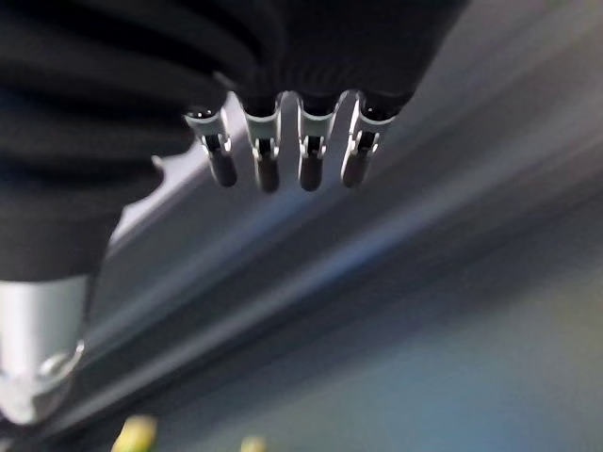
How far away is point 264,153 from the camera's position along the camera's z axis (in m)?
0.165

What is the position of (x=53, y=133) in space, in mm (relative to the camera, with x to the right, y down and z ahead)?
(-49, -22, 62)

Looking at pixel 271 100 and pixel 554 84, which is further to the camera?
pixel 554 84

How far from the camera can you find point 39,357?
14.1 centimetres

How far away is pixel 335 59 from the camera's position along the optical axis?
0.231 feet

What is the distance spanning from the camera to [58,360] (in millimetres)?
147

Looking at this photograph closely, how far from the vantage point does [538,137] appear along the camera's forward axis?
1.038 feet

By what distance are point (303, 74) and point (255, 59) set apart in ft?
0.045

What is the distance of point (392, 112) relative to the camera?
0.366 feet

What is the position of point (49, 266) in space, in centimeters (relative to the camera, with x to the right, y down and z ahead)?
(-8.0, 0.9, 10.1)

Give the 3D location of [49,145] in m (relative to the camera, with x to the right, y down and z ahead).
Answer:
(-0.051, -0.020, 0.063)

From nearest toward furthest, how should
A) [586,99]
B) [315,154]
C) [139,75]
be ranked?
[139,75]
[315,154]
[586,99]

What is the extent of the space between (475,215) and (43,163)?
384 mm

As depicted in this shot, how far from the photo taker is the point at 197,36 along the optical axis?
6.1cm

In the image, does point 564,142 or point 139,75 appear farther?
point 564,142

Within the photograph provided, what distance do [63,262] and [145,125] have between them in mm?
62

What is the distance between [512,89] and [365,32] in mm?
369

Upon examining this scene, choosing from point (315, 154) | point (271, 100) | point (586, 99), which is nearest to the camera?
point (271, 100)

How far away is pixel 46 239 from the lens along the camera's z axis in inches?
3.61

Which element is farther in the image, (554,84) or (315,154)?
(554,84)

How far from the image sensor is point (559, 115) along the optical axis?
309mm

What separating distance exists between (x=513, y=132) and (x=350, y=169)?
0.274m

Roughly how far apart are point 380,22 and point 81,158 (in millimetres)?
73
